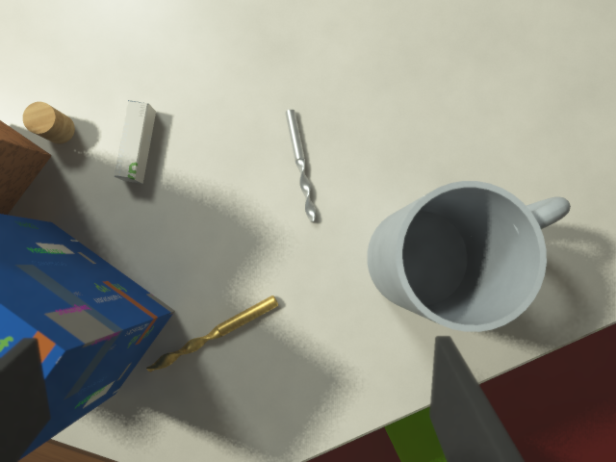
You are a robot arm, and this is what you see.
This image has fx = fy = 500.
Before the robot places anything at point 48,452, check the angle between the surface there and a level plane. 0°
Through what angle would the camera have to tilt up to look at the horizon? 86°
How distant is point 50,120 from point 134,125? 5.0 centimeters
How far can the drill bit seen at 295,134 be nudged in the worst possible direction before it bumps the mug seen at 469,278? 3.9 centimeters
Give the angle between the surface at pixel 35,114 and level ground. 0°
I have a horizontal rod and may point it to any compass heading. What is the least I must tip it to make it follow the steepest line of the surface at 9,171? 80°
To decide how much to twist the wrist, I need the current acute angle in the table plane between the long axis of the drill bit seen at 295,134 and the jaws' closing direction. 79°
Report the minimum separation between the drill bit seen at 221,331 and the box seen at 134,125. 10.6 centimeters
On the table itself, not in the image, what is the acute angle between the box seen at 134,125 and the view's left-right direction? 81°
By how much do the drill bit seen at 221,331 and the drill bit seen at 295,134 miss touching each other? 5.4 centimeters
